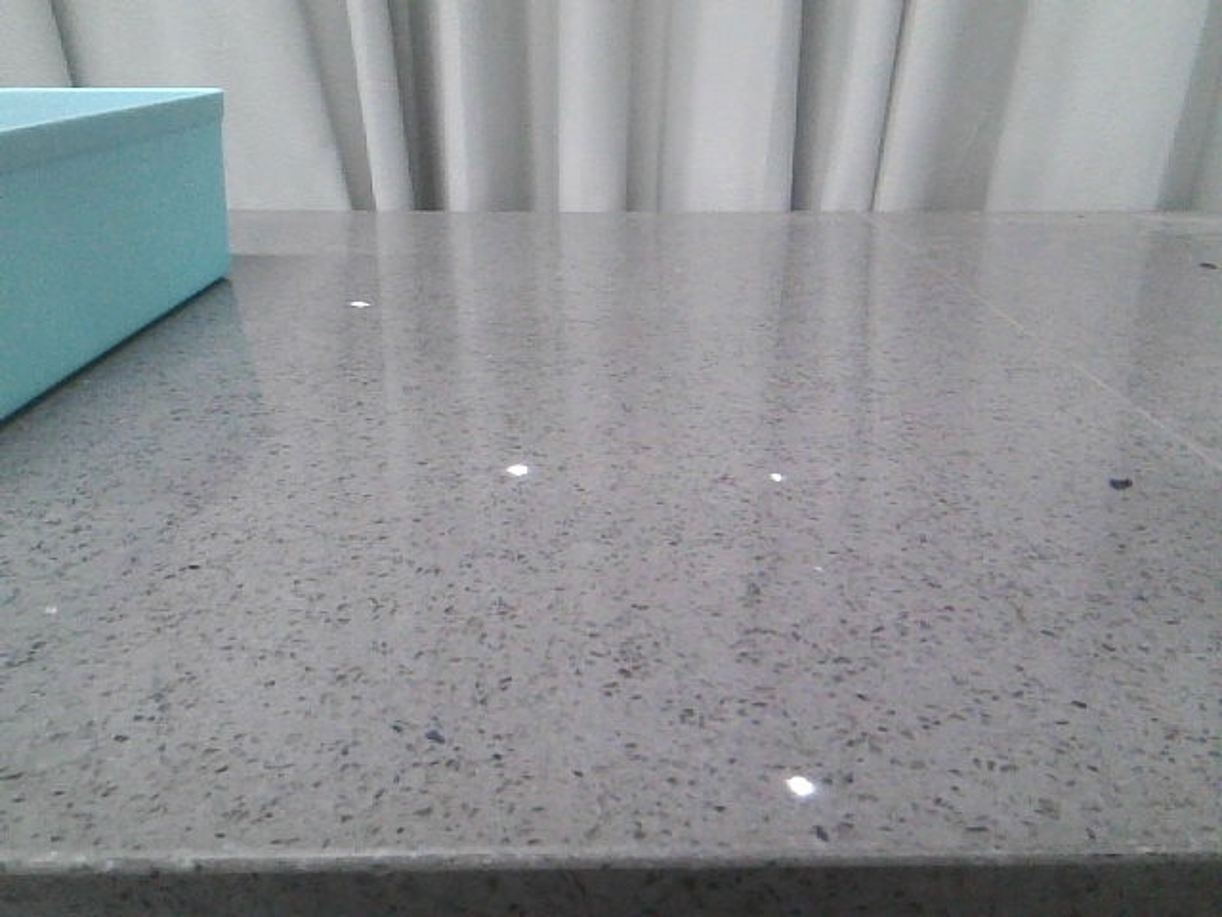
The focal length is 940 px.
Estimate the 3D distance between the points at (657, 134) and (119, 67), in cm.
43.1
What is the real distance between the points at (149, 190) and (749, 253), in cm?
45.8
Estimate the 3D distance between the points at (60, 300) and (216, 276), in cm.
16.4
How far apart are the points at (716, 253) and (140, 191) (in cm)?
45.6
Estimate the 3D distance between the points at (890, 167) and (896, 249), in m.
0.07
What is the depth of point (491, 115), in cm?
75.4
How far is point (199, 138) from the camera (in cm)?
49.8
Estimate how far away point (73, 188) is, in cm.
38.0
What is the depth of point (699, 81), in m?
0.74
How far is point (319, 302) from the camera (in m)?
0.77
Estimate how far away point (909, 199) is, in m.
0.75
